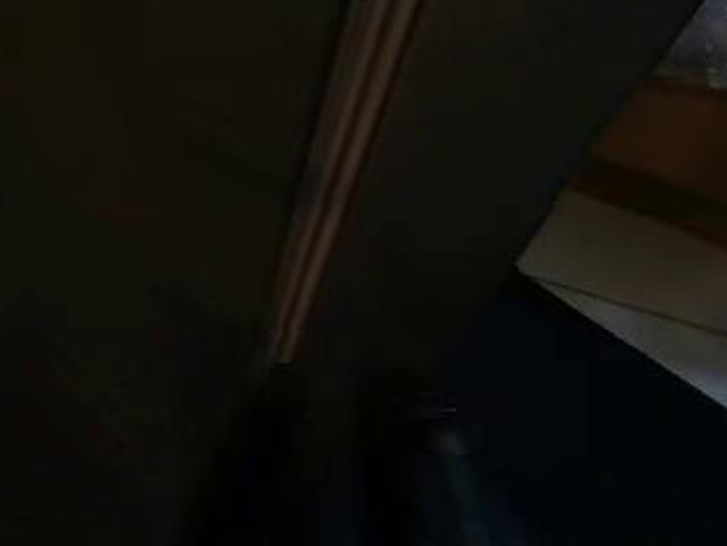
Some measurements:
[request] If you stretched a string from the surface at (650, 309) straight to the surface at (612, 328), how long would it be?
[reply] 6.6 cm
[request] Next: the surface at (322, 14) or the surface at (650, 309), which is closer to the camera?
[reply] the surface at (322, 14)
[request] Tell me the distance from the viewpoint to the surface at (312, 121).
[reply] 15.7 cm
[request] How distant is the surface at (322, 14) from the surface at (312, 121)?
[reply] 2.5 cm
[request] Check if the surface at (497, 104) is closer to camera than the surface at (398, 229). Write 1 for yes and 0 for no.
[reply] 1
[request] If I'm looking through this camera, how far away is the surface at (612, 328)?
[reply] 97.3 cm
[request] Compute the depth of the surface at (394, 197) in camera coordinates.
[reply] 17.2 cm
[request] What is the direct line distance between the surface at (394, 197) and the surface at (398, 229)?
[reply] 1.0 cm
